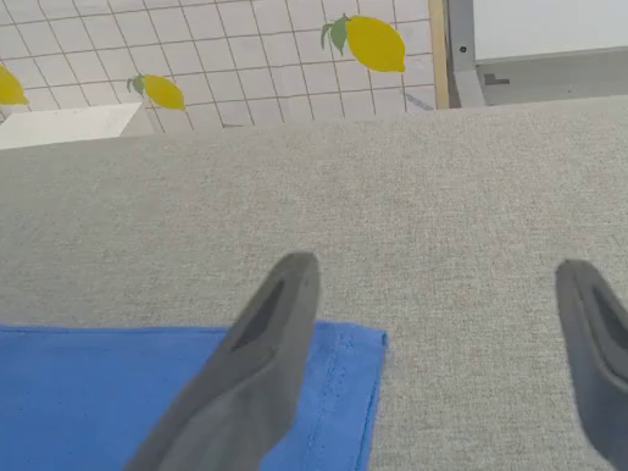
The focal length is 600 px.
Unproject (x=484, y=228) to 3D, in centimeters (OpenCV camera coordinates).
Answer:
(8.3, -0.3, 28.3)

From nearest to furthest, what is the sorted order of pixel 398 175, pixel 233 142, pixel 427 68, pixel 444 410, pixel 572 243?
pixel 444 410
pixel 572 243
pixel 398 175
pixel 233 142
pixel 427 68

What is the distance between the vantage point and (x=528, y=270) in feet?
0.85

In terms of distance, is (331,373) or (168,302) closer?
(331,373)

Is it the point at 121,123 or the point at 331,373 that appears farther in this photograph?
the point at 121,123

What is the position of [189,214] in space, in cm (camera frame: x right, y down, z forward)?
(-6.4, -1.1, 32.9)

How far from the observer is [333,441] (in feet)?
0.71

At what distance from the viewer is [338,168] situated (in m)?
0.34

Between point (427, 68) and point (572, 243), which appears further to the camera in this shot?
point (427, 68)

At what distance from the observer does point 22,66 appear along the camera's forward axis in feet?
2.96

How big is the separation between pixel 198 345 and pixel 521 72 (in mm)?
872

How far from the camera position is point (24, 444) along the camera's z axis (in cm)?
23.7

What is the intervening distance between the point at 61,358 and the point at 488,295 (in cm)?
17.7

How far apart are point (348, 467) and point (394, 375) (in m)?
0.04

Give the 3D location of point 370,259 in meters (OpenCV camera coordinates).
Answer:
(0.026, 0.011, 0.282)

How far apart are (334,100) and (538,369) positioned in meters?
0.68

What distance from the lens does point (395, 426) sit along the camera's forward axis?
219 millimetres

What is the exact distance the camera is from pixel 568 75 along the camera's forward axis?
945mm

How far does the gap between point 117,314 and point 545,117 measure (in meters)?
0.26

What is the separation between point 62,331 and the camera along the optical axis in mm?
272

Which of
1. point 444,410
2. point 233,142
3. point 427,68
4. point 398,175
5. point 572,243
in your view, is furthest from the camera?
point 427,68

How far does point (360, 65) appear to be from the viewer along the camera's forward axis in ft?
2.67

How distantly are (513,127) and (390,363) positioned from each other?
182 millimetres
